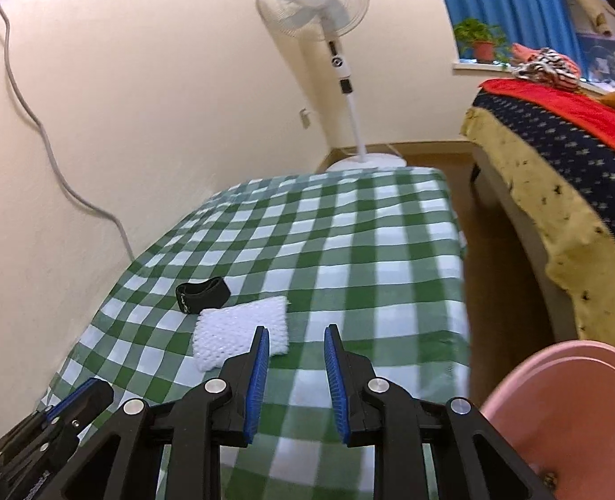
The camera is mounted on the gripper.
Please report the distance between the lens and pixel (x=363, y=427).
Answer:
Estimated at 2.4 in.
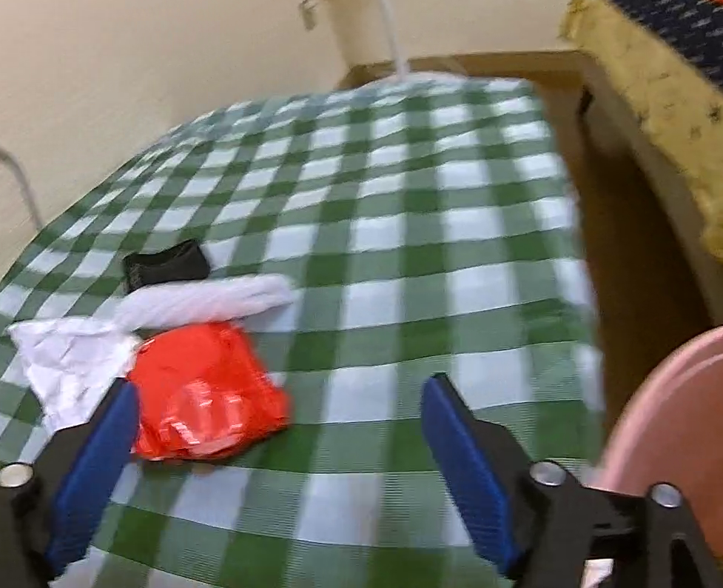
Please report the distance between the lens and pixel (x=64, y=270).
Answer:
Estimated at 13.0 in.
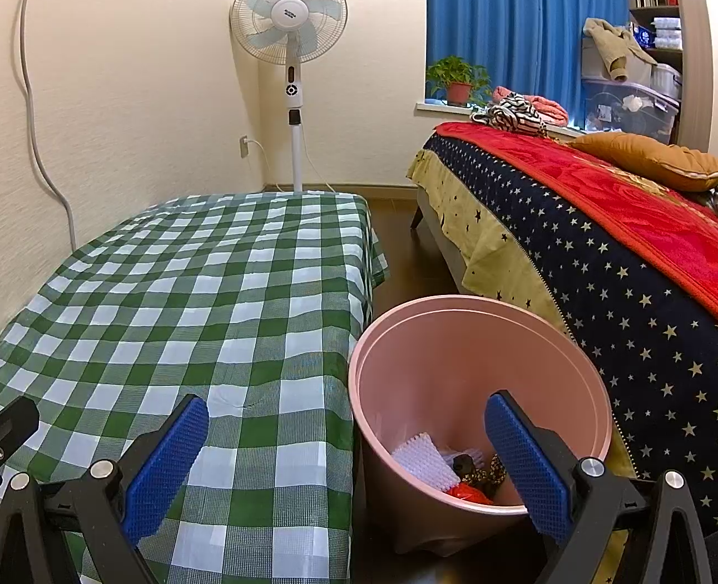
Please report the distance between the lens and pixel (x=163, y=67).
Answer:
Estimated at 23.6 in.
